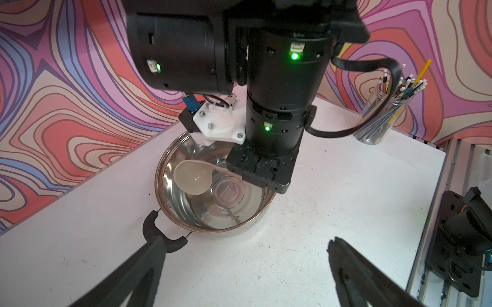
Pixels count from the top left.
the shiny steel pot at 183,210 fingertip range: 31 centimeters
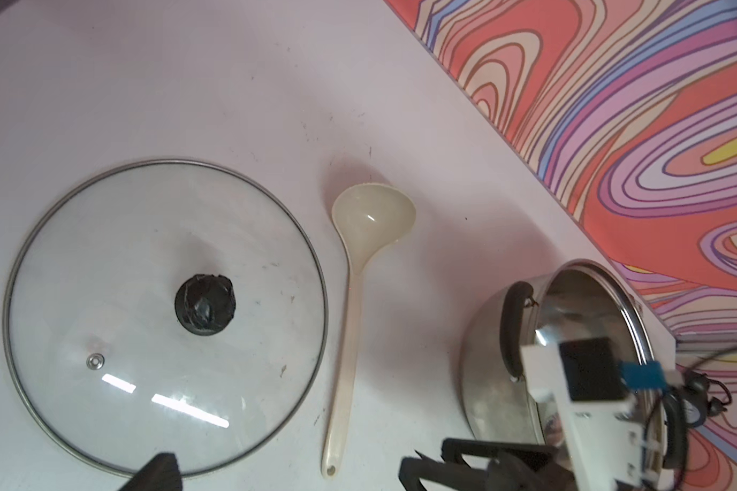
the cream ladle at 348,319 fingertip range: 28 centimeters
